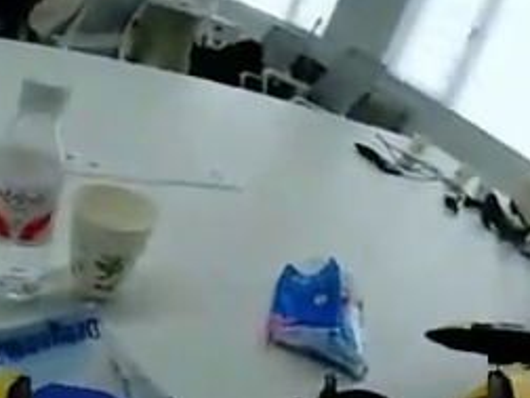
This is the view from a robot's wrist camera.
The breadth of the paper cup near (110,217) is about 0.057 m.
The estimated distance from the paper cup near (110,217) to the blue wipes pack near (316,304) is 0.238 m.
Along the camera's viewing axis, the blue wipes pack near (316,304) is 0.458 m out.
